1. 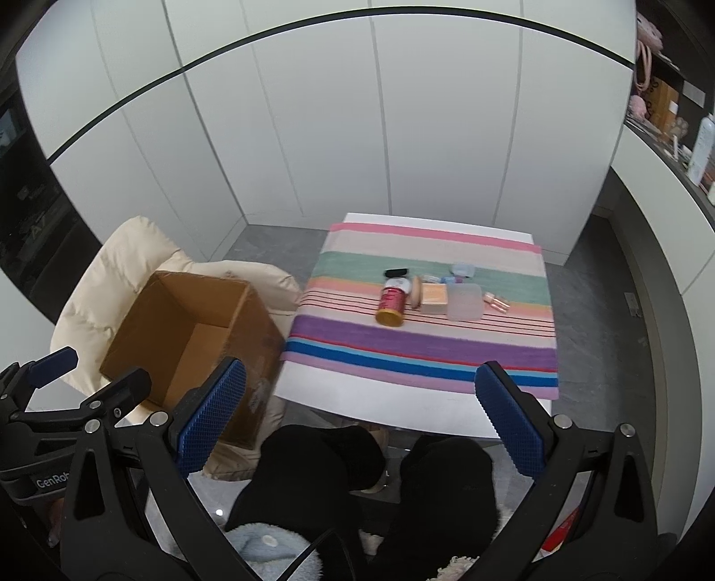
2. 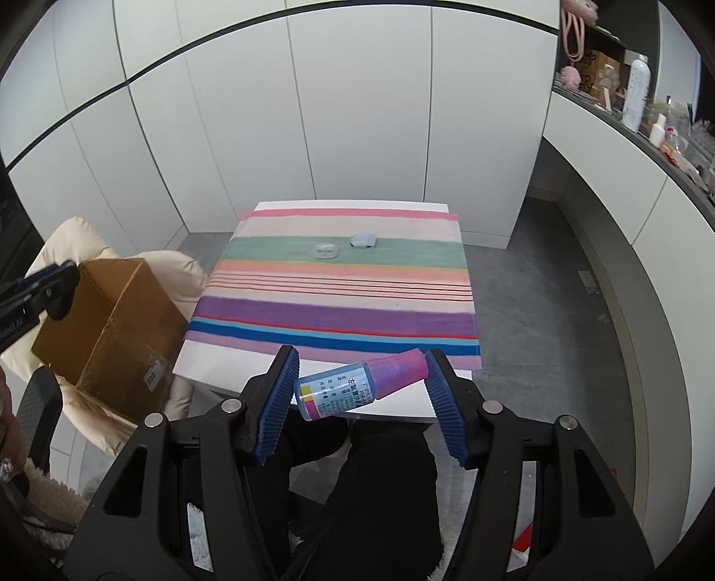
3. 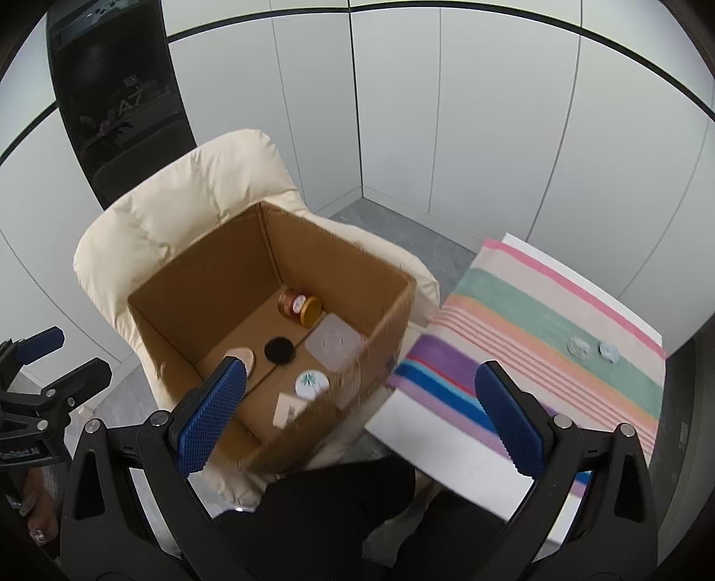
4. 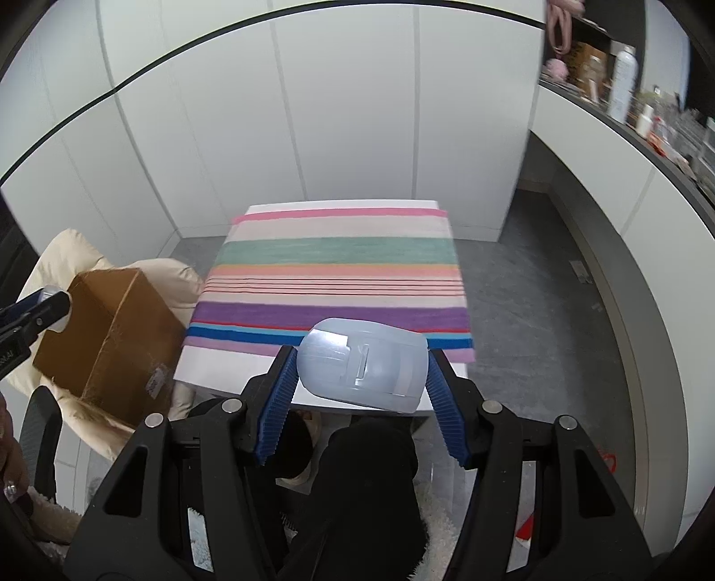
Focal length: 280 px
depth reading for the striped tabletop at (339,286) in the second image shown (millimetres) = 531
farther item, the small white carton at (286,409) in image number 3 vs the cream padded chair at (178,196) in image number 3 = cream padded chair
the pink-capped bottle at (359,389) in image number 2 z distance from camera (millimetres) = 106
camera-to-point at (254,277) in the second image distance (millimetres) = 561
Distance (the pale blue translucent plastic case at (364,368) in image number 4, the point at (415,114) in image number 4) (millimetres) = 956
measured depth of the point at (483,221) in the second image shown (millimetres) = 1102
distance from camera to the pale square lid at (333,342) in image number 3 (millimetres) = 442
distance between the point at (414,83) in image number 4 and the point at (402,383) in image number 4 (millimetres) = 946
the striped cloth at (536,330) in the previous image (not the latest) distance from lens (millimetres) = 421
